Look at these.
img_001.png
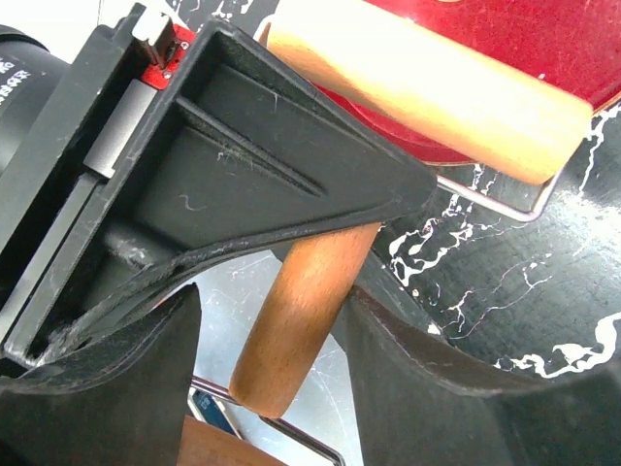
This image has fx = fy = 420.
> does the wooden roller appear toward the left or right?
right
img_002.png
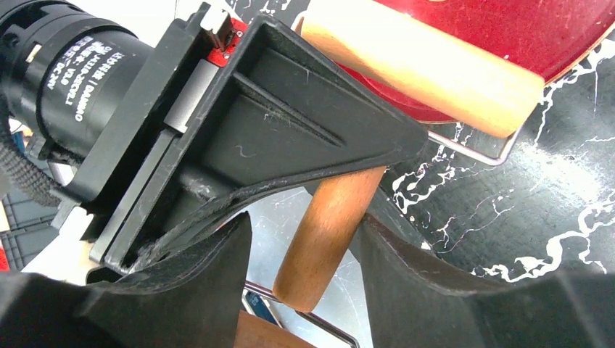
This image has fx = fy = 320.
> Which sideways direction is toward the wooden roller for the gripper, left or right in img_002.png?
right
